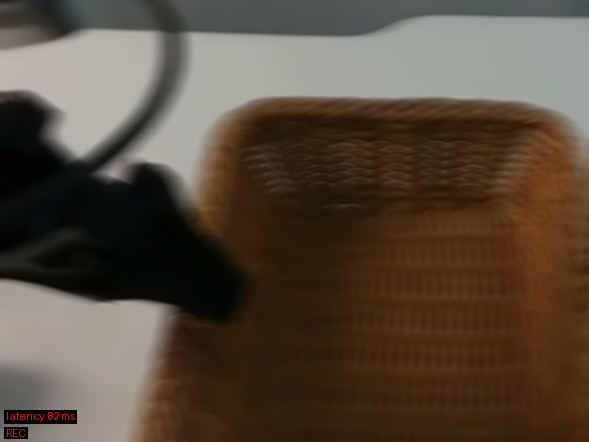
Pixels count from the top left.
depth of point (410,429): 19.7 in
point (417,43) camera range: 29.8 in
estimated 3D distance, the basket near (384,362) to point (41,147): 8.5 in
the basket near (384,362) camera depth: 20.9 in
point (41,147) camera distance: 15.7 in
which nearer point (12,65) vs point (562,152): Point (562,152)
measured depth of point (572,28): 29.8 in
